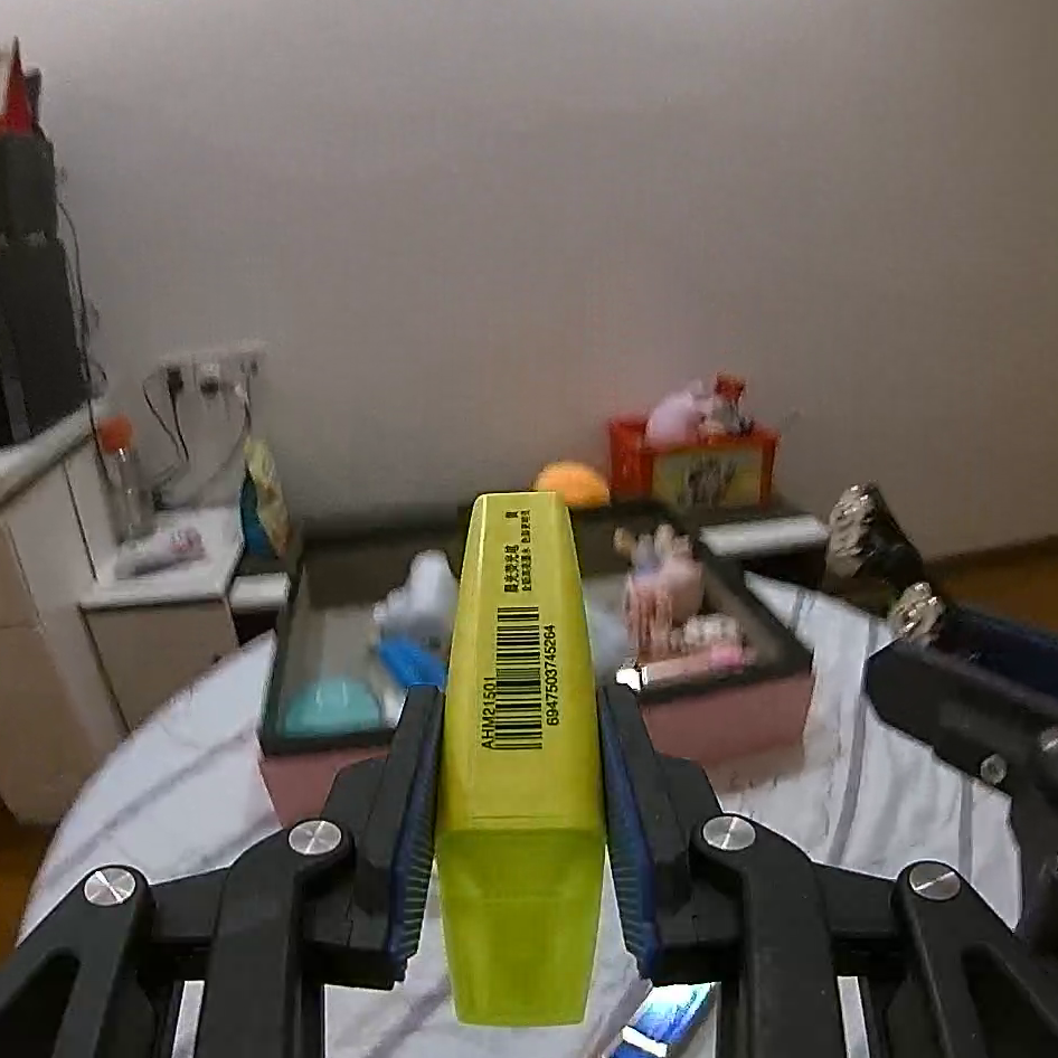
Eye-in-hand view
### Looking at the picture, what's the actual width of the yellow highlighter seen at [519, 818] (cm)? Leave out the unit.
2.4

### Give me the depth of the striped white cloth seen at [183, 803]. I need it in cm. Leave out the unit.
30.6

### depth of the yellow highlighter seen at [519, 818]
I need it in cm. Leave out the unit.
9.3

